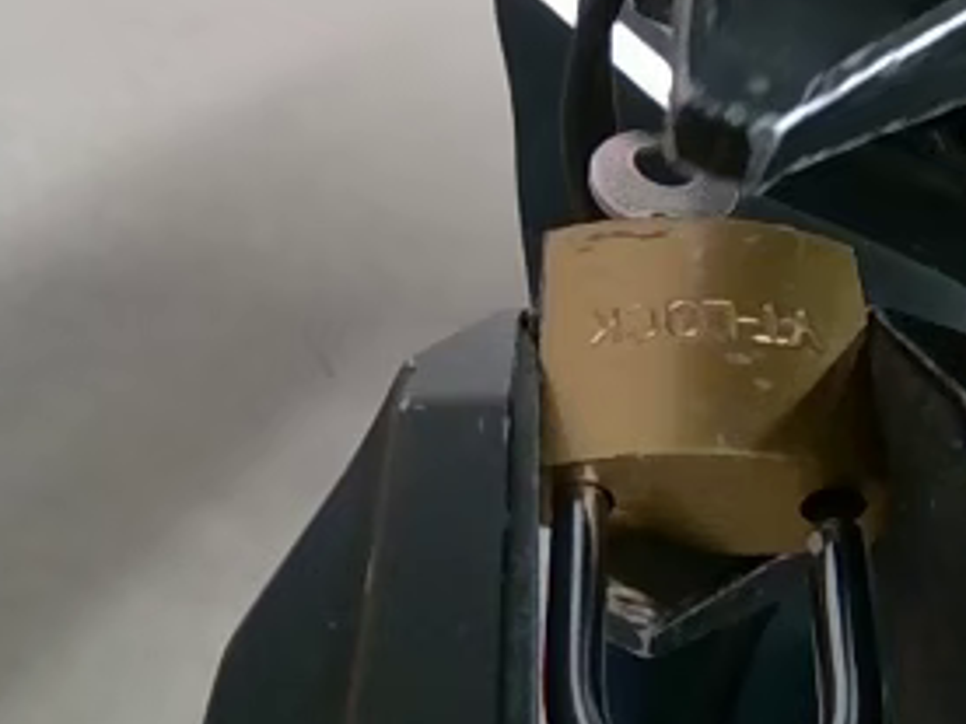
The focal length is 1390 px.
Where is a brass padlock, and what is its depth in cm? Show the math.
Pixel: (698, 337)
Endpoints: (700, 218), (711, 550)
Apparent size = sqrt((711 - 700)^2 + (550 - 218)^2) = 332 px
Physical size: about 2.3 cm
Distance = focal length * physical size / apparent size = 1390 * 2.3 / 332 = 9.6 cm
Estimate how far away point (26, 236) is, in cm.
29.1
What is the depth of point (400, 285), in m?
0.364
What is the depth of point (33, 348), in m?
0.272
